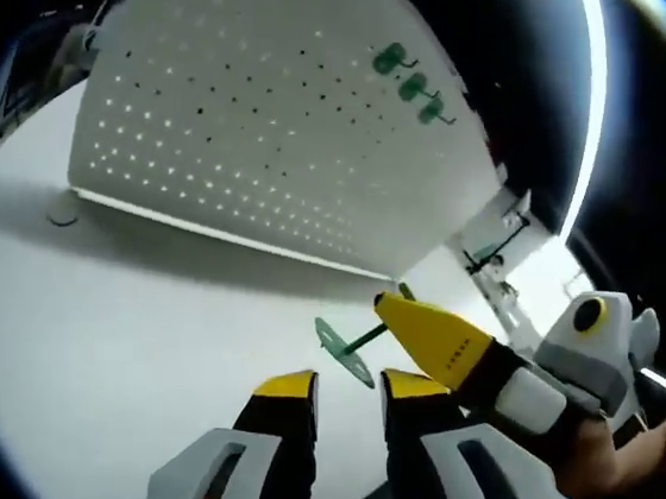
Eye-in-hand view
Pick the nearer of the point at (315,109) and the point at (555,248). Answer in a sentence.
The nearer to the camera, of the point at (315,109) and the point at (555,248), is the point at (315,109).

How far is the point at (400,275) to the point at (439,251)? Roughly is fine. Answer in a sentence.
The distance of the point at (400,275) from the point at (439,251) is about 1.00 meters.

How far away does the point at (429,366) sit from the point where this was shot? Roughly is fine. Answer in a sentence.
From the lens, the point at (429,366) is about 0.08 meters away.

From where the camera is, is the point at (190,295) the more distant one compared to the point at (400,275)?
Nope

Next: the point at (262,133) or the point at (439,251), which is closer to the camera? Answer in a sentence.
Checking the point at (262,133) against the point at (439,251), the one with less depth is the point at (262,133).

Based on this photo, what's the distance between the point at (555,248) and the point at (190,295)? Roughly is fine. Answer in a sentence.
A string stretched from the point at (555,248) to the point at (190,295) would measure 5.94 meters.

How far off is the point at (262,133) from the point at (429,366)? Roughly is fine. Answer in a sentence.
The point at (429,366) and the point at (262,133) are 0.26 meters apart.

